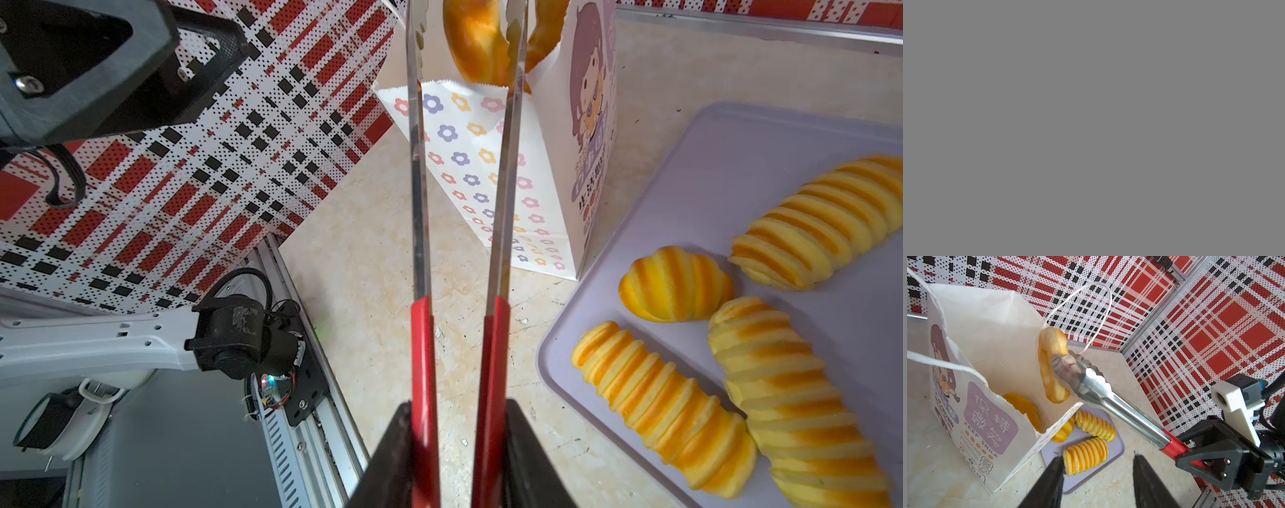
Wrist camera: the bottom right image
Tell me the gap between the fingertips and the paper bag at (x=989, y=329).
[A] 140 mm
[B] 64 mm
[C] 306 mm
C
